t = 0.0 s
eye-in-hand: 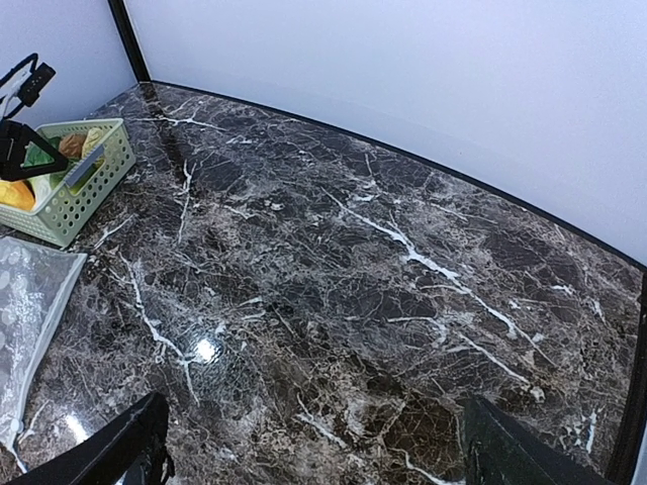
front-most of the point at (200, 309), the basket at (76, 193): point at (200, 309)
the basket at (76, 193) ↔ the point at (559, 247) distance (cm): 63.1
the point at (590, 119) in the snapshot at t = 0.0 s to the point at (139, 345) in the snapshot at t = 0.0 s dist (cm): 53.8
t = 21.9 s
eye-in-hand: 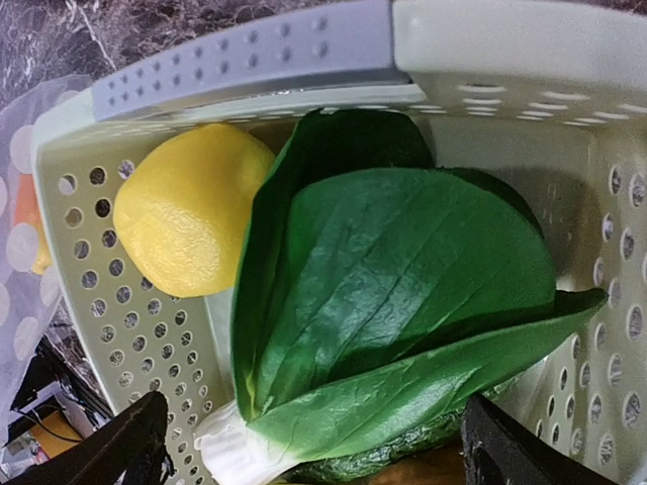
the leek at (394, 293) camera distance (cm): 8.7
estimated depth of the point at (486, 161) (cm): 10.9
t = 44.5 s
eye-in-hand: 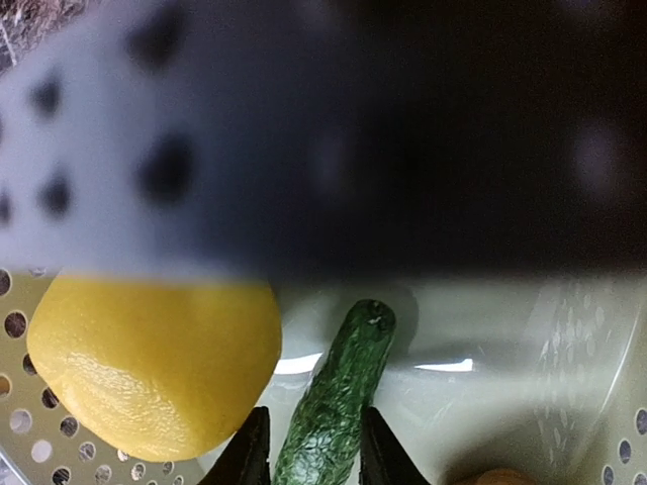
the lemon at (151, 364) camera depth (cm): 7.0
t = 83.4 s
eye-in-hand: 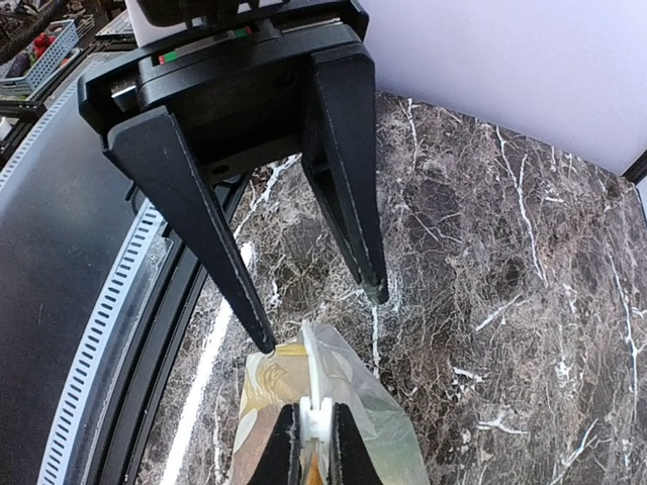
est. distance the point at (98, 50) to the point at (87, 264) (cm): 57.7
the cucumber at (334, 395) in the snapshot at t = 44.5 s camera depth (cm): 9.1
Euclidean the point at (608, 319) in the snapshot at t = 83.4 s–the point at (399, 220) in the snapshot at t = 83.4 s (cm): 35.1
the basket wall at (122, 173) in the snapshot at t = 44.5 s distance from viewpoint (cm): 11.3
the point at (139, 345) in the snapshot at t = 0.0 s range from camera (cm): 31.3
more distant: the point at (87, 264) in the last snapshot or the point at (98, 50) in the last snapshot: point at (98, 50) in the last snapshot
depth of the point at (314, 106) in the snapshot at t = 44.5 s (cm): 8.7
